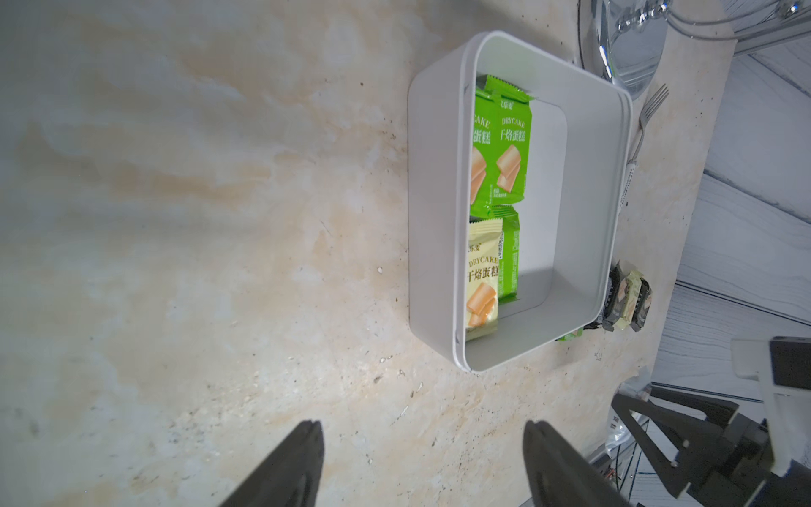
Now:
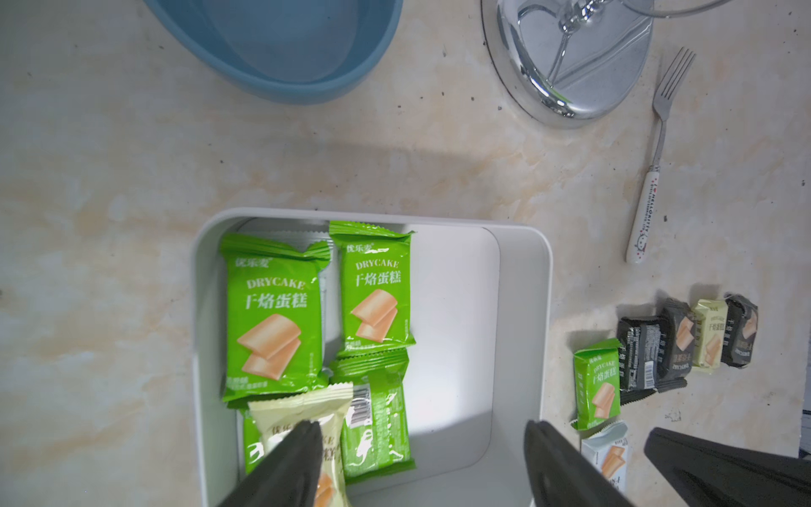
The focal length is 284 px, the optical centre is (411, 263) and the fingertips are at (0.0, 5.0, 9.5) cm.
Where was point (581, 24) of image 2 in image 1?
[631, 29]
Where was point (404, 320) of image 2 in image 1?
[523, 175]
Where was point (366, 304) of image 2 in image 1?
[504, 157]
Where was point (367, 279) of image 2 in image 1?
[506, 135]
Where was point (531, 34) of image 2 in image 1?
[609, 15]
